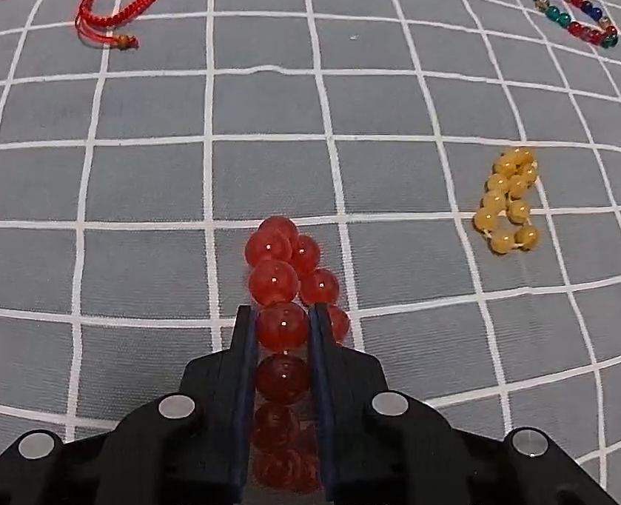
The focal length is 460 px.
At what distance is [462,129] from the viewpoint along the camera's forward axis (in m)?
0.196

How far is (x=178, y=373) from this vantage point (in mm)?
141

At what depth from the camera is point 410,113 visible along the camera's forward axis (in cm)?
19.4

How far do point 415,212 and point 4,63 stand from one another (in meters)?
0.208

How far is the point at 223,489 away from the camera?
66mm

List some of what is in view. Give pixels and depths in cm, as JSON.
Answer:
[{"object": "red beads", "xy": [284, 290], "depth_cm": 13.1}, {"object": "bed", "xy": [136, 142], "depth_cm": 17.0}]

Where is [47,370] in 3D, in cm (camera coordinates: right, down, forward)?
(-8.9, 4.2, 13.4)

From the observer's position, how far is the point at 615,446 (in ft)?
0.485

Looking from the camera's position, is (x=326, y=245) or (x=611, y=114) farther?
(x=611, y=114)

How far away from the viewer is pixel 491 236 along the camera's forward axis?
0.576 feet

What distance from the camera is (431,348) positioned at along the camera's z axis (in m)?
0.156

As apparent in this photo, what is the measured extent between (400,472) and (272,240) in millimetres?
90

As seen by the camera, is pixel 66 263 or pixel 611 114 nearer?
pixel 66 263

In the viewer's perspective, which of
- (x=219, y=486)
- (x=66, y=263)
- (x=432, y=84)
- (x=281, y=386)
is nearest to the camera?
(x=219, y=486)

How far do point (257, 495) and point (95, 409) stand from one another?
0.059 meters

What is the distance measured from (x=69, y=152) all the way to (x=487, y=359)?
0.182 metres

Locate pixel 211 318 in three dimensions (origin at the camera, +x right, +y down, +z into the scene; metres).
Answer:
(-0.033, 0.023, 0.151)

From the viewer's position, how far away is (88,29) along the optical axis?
18.3 cm
